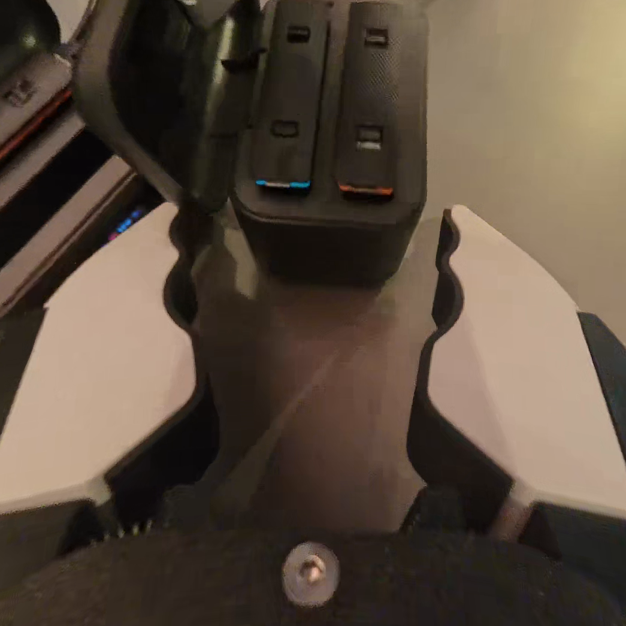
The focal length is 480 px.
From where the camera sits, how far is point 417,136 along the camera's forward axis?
0.108m

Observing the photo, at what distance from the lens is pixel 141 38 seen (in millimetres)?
85

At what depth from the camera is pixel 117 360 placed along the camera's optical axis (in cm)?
8.0

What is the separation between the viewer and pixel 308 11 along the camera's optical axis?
0.385 ft

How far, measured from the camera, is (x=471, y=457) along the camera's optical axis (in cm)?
6.9

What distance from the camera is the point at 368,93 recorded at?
4.33 inches

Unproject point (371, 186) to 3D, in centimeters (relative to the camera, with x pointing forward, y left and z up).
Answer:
(10.3, -1.3, 2.9)

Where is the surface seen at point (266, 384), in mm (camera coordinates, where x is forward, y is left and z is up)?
(150, 14, -20)

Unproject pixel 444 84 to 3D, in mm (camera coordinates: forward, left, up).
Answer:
(176, -52, 90)

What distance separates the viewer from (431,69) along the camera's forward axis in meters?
0.178

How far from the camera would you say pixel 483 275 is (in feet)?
0.322

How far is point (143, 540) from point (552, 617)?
1.64 inches

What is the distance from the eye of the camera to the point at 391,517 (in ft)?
0.462

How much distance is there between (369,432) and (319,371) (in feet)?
0.074
